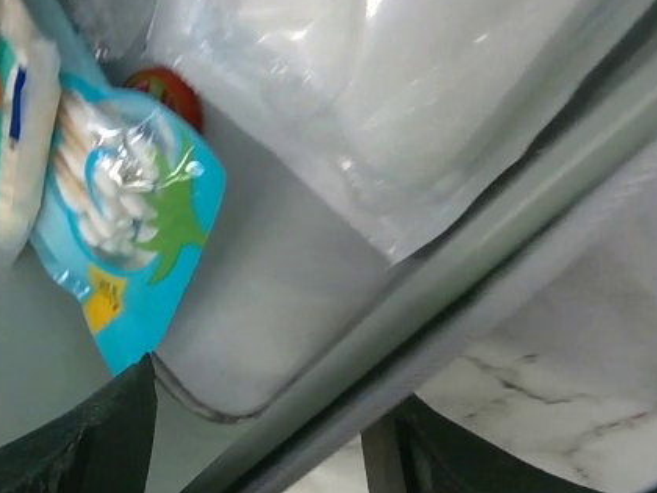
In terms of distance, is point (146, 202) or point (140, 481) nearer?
point (140, 481)

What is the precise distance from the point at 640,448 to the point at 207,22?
5.60 inches

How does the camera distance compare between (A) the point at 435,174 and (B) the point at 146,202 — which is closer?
(A) the point at 435,174

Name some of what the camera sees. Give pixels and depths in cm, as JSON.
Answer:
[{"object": "cotton swab pack", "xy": [129, 213], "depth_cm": 16.0}]

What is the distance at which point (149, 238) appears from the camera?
0.526 ft

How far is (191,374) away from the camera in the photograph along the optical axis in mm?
214

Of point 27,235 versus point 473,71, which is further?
point 27,235

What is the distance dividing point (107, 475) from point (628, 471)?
126mm

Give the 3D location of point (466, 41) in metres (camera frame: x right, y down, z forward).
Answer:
(0.024, -0.036, 0.113)

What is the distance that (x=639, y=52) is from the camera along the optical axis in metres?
0.122

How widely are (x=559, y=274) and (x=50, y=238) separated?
14.3 centimetres

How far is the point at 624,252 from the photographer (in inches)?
5.46

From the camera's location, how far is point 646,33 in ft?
0.394

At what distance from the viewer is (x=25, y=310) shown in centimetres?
18.6

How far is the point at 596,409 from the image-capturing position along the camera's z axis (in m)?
0.153

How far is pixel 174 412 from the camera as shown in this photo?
207mm

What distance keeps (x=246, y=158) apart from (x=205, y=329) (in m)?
0.067

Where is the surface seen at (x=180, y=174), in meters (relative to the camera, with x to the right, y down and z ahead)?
(-0.036, -0.017, 0.147)
